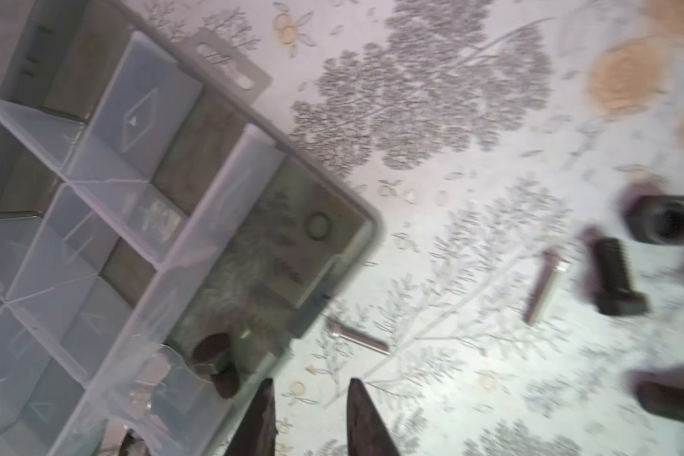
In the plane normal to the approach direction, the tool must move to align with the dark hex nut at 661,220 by 15 cm right and 3 cm up.
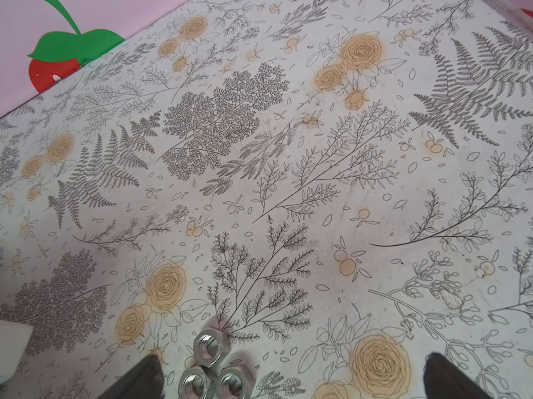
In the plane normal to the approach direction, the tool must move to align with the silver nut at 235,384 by 4 cm left and 10 cm down.
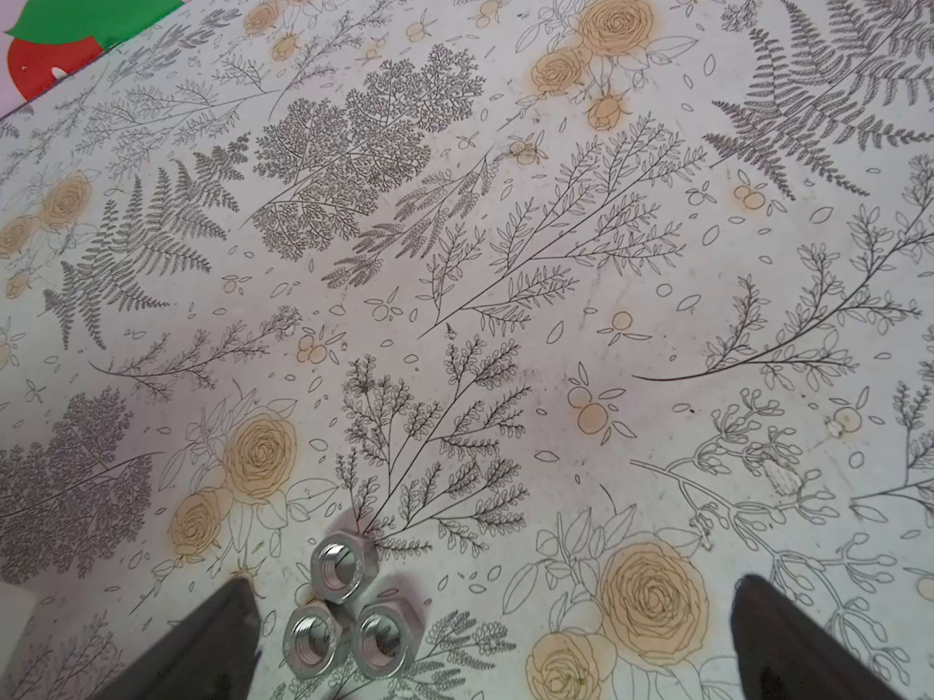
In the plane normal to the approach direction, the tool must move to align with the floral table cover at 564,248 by 3 cm right and 2 cm up.
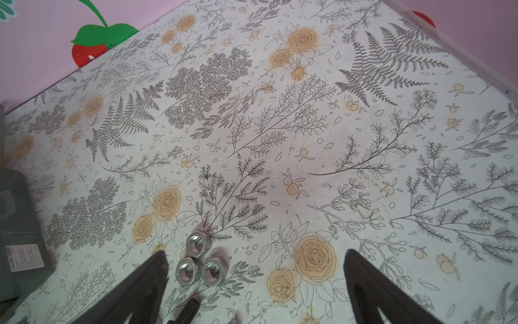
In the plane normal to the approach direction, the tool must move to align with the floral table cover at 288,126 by 4 cm right and 2 cm up.
